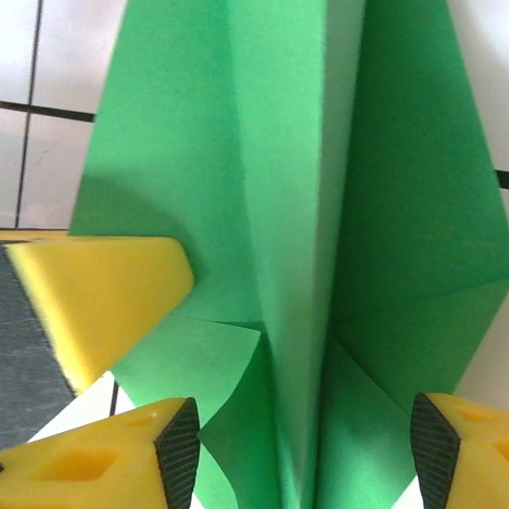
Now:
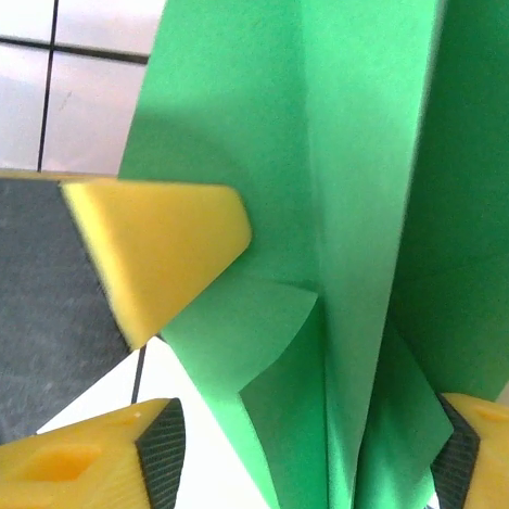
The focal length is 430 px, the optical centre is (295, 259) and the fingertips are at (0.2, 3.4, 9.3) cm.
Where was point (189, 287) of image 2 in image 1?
[133, 331]
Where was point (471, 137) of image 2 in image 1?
[395, 194]
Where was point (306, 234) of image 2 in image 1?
[247, 279]
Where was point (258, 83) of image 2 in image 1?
[196, 142]
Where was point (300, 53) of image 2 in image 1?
[233, 115]
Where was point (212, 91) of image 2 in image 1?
[152, 152]
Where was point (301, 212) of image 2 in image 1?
[241, 259]
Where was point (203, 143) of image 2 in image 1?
[146, 200]
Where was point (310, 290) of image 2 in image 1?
[254, 329]
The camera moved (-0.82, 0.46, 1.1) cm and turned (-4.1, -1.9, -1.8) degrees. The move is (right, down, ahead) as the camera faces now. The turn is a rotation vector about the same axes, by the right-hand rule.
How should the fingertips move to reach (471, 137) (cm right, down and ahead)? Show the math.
In image 1: (395, 194)
Lens distortion: small
Without the rotation = (395, 194) rotated by (4.1, 1.9, 1.8) degrees = (414, 165)
Shift in x = 414 - 471 = -57 px
Pixels from centre = 414 - 295 = 119 px
Depth = (focal length × move right - pixels from centre × move ahead) / shift = (430 × (-0.82) - 119 × 1.1) / (-57) = (-352.6 - 130.9) / (-57) = -483.5 / (-57) = 8.5 cm
Right of the camera = (x - centre x) × depth / focal length = (471 - 295) × 8.5 / 430 = 3.5 cm
Down from the camera = (y - centre y) × depth / focal length = (137 - 259) × 8.5 / 430 = -2.4 cm
From the fingertips = (right, down, depth) - fingertips = (3.5, -2.4, 8.5) - (0.2, 3.4, 9.3) = (3.3, -5.8, -0.8) cm
Would closing now pinch that exact spot? no
